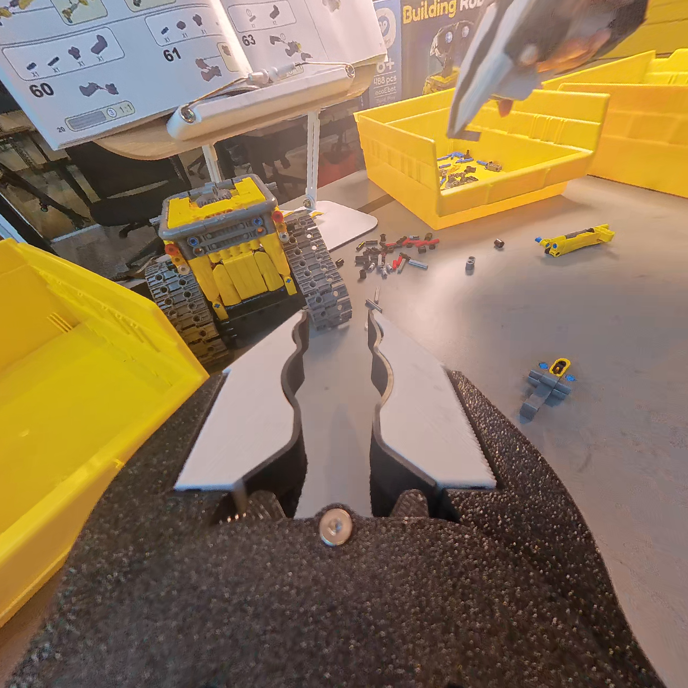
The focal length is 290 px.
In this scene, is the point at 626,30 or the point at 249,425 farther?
the point at 626,30

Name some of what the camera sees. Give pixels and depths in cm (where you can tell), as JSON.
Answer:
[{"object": "short grey pin", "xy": [373, 306]}, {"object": "yellow arm assembly", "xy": [577, 238], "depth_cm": 29.1}, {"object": "white stand", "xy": [260, 96], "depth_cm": 26.7}]

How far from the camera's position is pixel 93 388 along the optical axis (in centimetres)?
26.7

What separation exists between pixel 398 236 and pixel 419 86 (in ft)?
1.142

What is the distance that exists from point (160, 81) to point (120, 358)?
246 mm

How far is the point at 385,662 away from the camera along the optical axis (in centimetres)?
3.8

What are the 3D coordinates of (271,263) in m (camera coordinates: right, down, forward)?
(-0.061, -0.068, 0.242)

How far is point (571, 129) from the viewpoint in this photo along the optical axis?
1.180 feet

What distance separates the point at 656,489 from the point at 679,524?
1.6cm

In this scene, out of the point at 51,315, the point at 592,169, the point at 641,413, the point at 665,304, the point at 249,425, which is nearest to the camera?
the point at 249,425

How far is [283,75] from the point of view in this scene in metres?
0.285

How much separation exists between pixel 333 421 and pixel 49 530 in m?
0.156

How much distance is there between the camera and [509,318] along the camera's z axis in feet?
0.825

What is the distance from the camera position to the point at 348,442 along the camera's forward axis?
197mm

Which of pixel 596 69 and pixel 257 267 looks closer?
pixel 257 267

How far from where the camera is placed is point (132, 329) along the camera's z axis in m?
0.212

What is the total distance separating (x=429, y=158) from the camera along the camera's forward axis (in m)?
0.317

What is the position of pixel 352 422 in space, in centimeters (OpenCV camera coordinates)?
(0.6, 5.6, 20.6)
